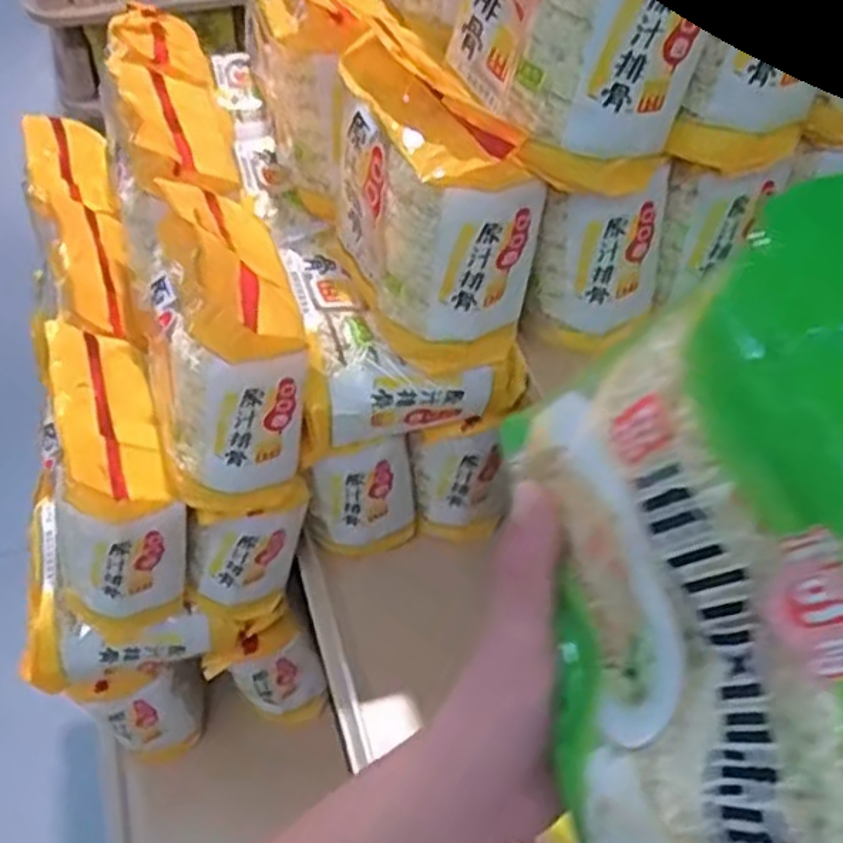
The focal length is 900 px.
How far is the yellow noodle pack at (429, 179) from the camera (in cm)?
66.5
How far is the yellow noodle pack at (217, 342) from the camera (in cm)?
71.3
